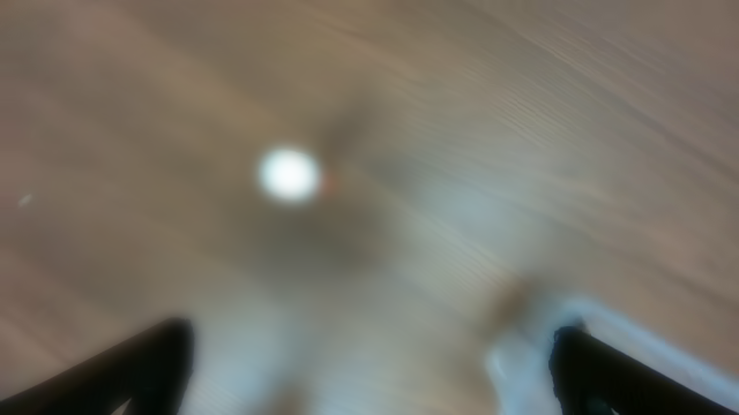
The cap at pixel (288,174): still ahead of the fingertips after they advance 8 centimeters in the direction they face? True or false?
True.

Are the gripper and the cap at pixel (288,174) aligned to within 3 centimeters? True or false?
False.

